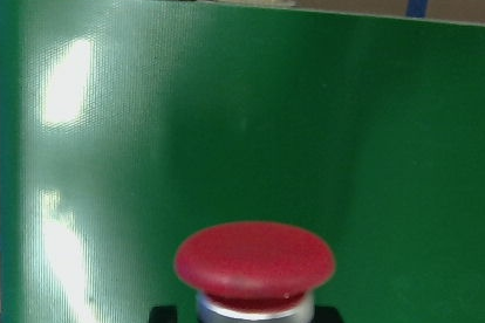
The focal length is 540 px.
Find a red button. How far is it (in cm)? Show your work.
Pixel: (251, 266)
Opposite edges: (175, 265), (334, 265)
Apparent size = 334 − 175 = 159 px
Real size ≈ 4.3 cm
Depth = focal length × real size ÷ apparent size = 540 × 4.3 ÷ 159 = 14.6 cm
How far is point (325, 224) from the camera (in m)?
0.23
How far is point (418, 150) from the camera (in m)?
0.23
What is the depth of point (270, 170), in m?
0.23
